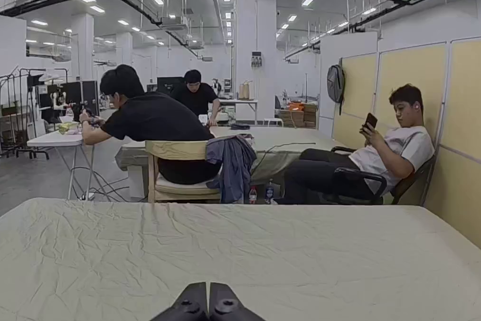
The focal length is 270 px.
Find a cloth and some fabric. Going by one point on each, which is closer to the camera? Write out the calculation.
Cloth: pixel (233, 152), depth ~ 136.2 cm
Fabric: pixel (198, 102), depth ~ 321.3 cm
Depths: 136.2 < 321.3
Answer: cloth
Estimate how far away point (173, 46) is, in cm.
721.5
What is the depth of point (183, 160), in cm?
139.5
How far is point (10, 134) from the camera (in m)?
4.430
